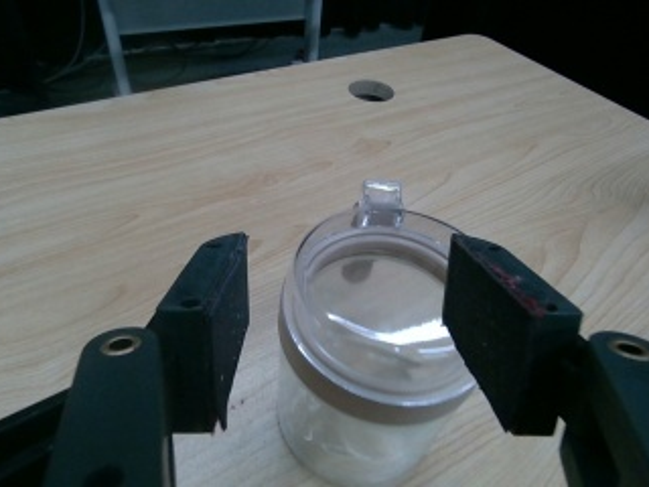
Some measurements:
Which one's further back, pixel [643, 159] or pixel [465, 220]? Pixel [643, 159], by depth.
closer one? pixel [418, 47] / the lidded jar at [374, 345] The lidded jar at [374, 345], it seems.
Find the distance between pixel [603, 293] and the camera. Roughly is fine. Maybe 0.30 m.
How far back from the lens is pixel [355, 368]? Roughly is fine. 0.15 m.
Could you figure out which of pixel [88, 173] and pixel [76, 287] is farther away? Pixel [88, 173], it's more distant.
